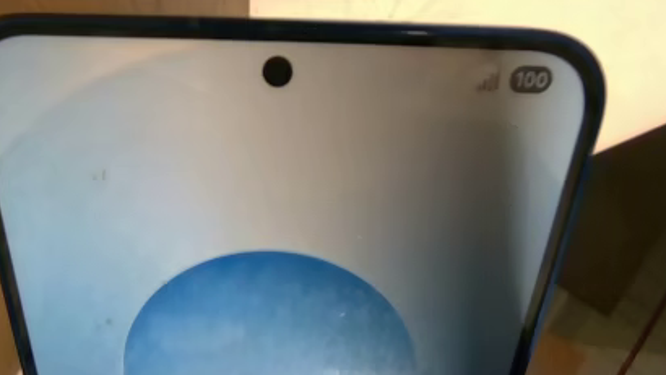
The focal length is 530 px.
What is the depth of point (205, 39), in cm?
6.2
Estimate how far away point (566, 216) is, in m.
0.071
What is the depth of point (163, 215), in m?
0.071
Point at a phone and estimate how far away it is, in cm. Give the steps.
Position in the image: (280, 189)
Edge pixels: (2, 283), (544, 296)
Size in the image = √((544 - 2)² + (296 - 283)²) = 542 px
Physical size ≈ 7.7 cm
Depth = focal length × physical size / size in the image = 530 × 7.7 / 542 = 7.5 cm
